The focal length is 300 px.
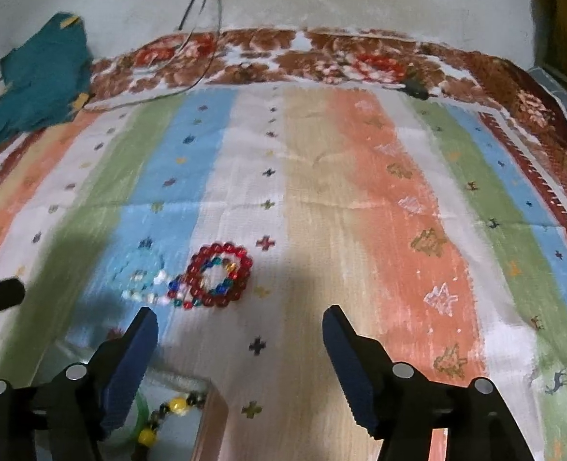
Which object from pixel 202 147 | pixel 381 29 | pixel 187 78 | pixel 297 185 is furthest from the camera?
pixel 381 29

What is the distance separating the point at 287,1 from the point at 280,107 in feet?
1.596

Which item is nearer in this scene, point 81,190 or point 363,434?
point 363,434

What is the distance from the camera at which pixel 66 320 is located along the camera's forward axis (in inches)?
9.40

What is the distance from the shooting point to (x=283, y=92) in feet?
1.955

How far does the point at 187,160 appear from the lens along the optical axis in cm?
42.3

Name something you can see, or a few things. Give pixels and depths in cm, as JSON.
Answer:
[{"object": "small box", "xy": [209, 431], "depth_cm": 14.5}]

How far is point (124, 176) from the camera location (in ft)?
1.330

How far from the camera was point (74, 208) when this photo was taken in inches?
13.99

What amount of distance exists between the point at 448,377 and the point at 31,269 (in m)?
0.484

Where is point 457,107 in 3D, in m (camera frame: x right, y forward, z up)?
(0.437, 0.599, 0.300)

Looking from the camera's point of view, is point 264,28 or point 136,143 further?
point 264,28

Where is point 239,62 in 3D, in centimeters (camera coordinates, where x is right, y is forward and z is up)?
(-10.4, 70.4, 45.2)

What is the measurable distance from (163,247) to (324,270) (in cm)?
17.6

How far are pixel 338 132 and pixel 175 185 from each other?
0.903 ft

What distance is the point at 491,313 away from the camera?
0.838 ft

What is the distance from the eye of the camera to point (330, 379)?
0.720 feet

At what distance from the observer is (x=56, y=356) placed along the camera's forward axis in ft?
0.549
